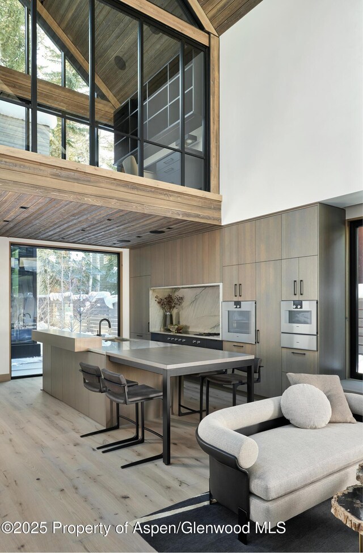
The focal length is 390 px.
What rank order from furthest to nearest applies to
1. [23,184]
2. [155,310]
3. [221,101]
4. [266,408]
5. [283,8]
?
1. [155,310]
2. [221,101]
3. [283,8]
4. [23,184]
5. [266,408]

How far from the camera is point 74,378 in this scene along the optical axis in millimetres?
4762

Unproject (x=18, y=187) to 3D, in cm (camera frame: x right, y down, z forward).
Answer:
(-165, -91, 392)

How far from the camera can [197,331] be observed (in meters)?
7.01

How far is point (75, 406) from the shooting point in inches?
186

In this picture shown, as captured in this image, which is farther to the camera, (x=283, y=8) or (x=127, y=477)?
(x=283, y=8)

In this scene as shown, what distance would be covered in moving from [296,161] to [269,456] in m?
3.44

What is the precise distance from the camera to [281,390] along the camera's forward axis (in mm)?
4711

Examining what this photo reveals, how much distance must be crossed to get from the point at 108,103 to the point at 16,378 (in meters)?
4.76

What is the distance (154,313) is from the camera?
7578 mm

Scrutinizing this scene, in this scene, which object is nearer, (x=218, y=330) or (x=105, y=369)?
(x=105, y=369)

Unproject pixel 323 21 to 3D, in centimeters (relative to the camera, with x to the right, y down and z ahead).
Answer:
(156, -281, 425)

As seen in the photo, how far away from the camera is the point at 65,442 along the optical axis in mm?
3617

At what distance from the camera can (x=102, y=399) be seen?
4059mm

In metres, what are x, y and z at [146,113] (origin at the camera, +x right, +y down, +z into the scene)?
(-0.62, -2.85, 6.74)

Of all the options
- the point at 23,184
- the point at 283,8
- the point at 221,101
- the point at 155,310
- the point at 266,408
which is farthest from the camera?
the point at 155,310

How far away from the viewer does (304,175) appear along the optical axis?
176 inches

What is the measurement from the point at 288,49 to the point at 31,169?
3.34 meters

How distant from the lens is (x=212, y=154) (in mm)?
5684

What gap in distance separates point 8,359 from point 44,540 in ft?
16.1

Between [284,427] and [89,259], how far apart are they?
5.85 meters

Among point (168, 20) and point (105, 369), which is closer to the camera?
point (105, 369)

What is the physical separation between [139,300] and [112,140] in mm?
3744
